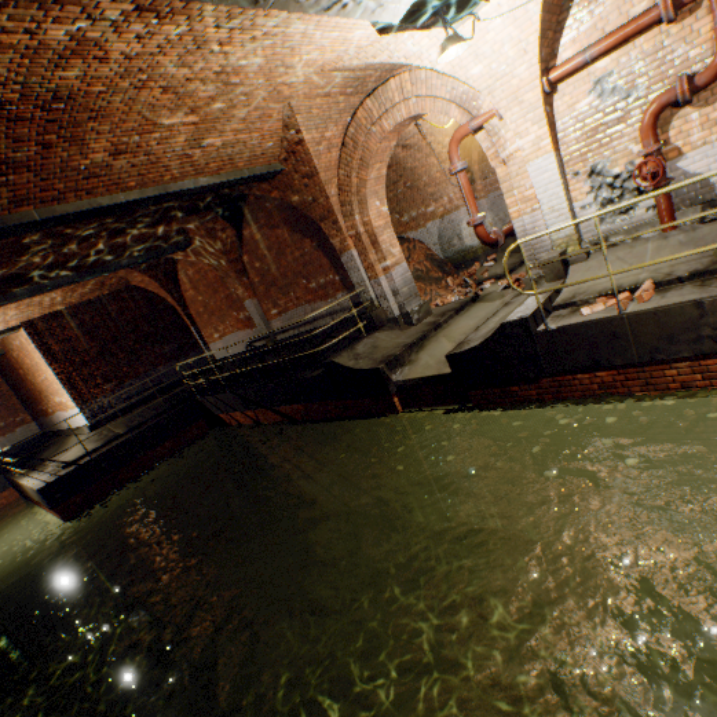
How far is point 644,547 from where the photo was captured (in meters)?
6.76

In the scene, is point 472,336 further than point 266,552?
No

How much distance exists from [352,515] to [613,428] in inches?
308

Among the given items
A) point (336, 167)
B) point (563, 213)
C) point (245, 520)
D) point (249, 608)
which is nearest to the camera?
point (563, 213)

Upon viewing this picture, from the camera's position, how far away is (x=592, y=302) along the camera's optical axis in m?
6.50

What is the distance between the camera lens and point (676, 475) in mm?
5946

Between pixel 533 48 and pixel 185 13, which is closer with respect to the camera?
pixel 185 13

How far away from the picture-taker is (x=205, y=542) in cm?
1476

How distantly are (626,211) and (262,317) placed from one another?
1080 centimetres

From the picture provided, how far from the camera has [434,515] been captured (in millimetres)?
10018

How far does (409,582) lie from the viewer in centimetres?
962

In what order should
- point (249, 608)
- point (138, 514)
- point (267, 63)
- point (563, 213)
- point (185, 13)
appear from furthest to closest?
point (138, 514)
point (249, 608)
point (563, 213)
point (267, 63)
point (185, 13)

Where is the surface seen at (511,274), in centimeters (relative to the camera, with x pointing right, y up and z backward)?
(455, 244, -1294)

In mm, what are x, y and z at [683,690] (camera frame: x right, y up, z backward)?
(4487, -4582, -5489)

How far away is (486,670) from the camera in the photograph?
23.3 feet

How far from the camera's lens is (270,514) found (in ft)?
50.1

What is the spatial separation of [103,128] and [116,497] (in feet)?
36.3

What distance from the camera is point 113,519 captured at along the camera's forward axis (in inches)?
526

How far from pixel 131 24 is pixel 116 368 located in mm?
13969

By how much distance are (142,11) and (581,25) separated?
230 inches

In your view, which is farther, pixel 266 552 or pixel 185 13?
pixel 266 552

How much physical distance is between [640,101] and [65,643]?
66.1 feet

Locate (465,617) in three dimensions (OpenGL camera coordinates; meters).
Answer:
(2.12, -5.09, -8.19)
